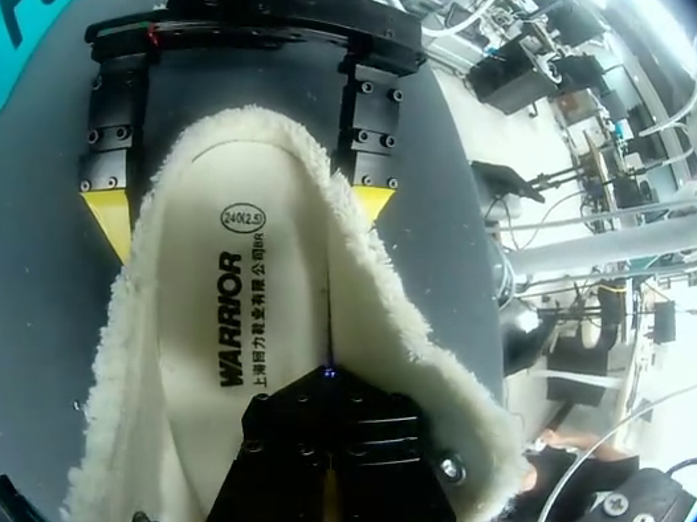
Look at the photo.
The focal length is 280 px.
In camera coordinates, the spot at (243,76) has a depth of 7.4 inches.
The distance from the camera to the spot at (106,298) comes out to 4.0 inches.
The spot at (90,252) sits 4.0 inches from the camera.
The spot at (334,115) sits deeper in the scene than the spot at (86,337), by 5.3 inches.
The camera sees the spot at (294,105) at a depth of 8.1 inches.
